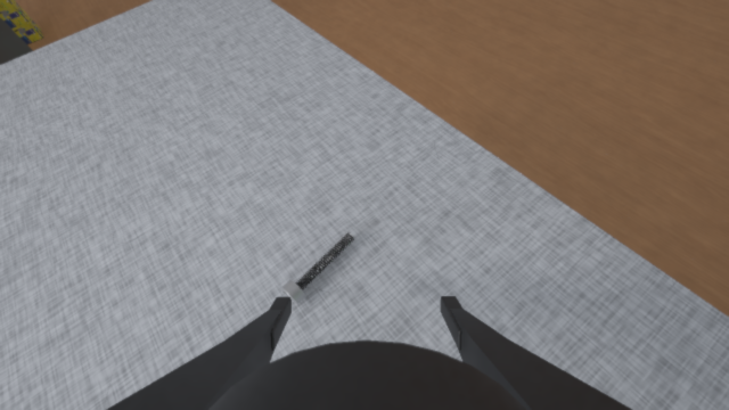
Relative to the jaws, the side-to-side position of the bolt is 0.032 m to the left.
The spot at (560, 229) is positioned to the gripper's right.
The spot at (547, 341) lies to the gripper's right.
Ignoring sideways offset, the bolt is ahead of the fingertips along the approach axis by 0.057 m.
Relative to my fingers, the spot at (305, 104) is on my left.
